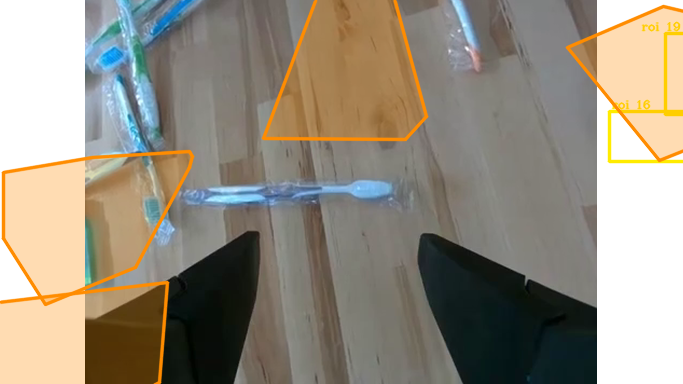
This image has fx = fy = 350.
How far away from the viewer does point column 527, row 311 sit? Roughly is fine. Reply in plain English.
Estimated at 65 mm.

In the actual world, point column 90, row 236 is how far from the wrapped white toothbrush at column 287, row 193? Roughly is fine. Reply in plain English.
Best guess: 210 mm.

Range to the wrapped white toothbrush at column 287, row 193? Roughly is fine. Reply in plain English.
Around 294 mm.

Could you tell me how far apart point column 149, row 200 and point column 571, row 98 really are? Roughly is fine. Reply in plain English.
Around 356 mm.

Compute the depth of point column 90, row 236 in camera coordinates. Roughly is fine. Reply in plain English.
Looks like 324 mm.

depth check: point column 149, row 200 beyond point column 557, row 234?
Yes

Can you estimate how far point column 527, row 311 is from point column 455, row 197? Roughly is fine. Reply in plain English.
Estimated: 215 mm.

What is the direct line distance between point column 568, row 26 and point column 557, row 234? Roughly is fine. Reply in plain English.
162 mm

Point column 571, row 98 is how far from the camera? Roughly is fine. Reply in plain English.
Point column 571, row 98 sits about 272 mm away.

